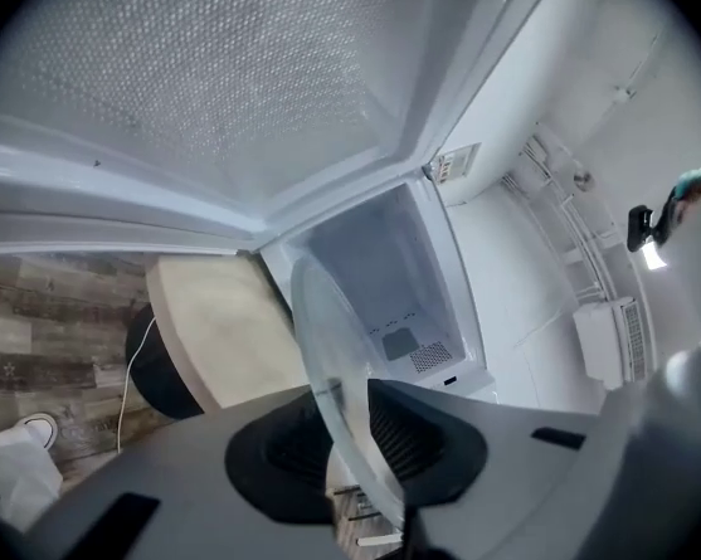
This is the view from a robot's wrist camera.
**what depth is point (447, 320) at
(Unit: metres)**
about 0.297 metres

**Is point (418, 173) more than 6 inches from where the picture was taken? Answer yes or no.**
yes

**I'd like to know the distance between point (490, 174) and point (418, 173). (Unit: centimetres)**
about 227.8 centimetres

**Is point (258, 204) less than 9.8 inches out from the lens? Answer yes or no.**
yes

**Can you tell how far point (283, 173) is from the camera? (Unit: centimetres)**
about 13.1 centimetres

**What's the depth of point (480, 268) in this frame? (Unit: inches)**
about 71.4 inches

